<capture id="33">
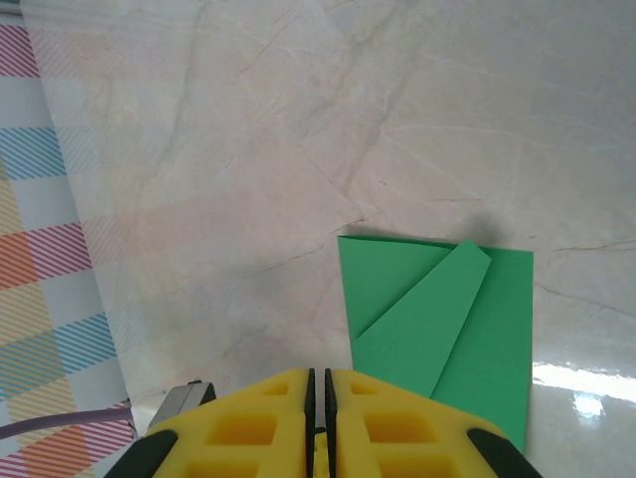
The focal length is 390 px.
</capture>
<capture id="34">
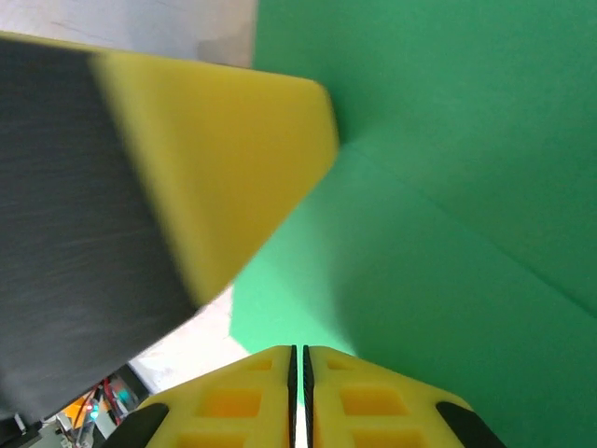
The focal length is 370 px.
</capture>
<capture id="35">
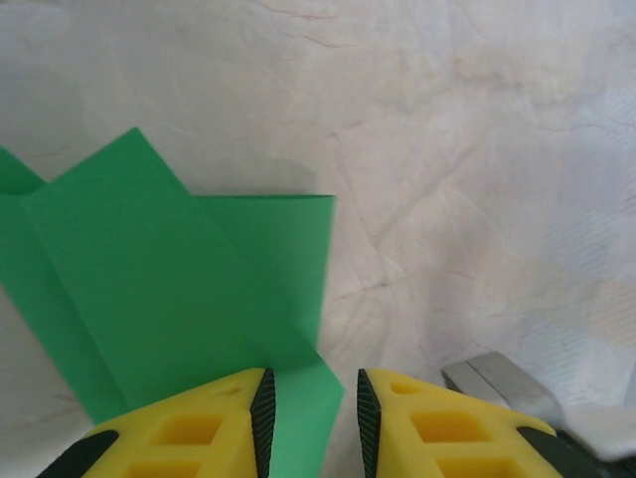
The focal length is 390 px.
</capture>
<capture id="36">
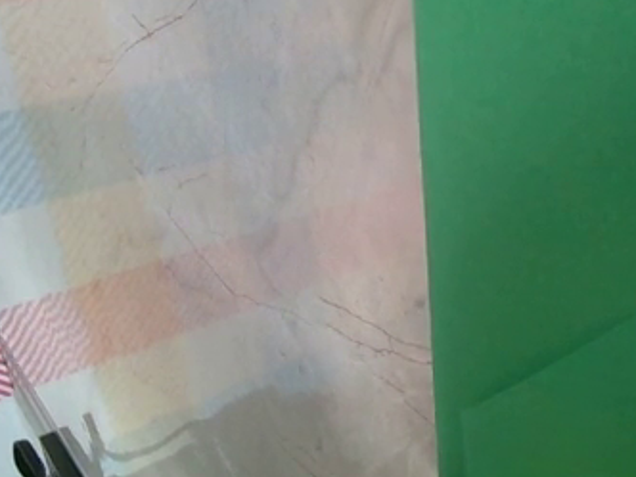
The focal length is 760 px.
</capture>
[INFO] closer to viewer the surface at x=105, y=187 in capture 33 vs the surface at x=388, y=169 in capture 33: surface at x=388, y=169 in capture 33
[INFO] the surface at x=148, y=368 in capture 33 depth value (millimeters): 560
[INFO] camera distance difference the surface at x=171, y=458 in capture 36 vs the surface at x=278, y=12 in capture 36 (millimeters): 143
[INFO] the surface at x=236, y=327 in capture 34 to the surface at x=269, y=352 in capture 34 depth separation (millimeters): 56
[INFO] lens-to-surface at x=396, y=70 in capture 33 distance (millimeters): 166
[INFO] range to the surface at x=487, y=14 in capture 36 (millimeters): 65
